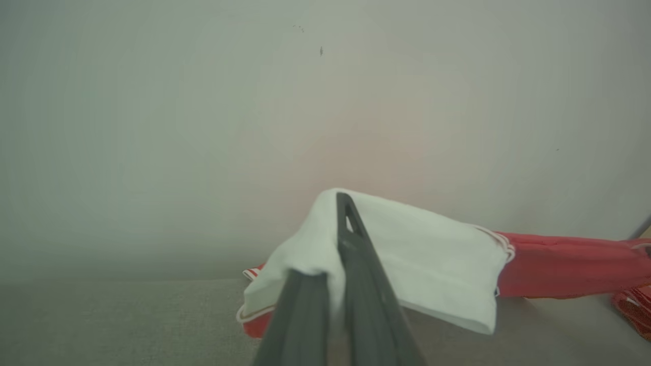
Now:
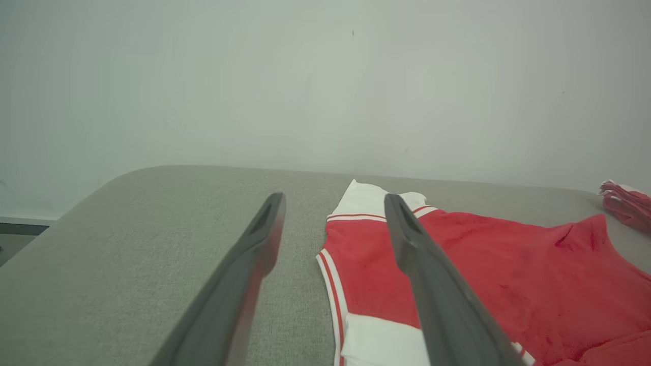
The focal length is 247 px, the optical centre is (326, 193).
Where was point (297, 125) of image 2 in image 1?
[215, 181]
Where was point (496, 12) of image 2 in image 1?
[503, 67]
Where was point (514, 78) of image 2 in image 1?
[504, 148]
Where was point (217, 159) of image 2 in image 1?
[65, 224]
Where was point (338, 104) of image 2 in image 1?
[284, 157]
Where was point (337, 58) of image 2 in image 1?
[289, 89]
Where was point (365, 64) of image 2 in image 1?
[331, 105]
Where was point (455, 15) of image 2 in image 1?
[458, 60]
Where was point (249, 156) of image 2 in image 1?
[126, 221]
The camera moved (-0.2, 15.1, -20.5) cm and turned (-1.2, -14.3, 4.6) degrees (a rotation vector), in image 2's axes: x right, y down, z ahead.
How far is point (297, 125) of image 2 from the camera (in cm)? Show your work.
Same point in image 1: (215, 181)
Lens distortion: small
Corrected for the turn = (215, 181) rotated by (1.2, 14.3, -4.6) degrees = (282, 183)
Disparity in y = 183 - 125 = 58 px
Pixels from centre = 183 - 193 = -10 px
Depth = (focal length * move down - pixels from centre * move ahead) / disparity = (247 * 15.1 - (-10) * (-20.5)) / 58 = (3729.7 - 205) / 58 = 3524.7 / 58 = 60.8 cm
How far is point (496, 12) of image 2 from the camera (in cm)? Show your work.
Same point in image 1: (503, 67)
Lens distortion: too large to triangulate
Depth by eye ≈ 52.2 cm
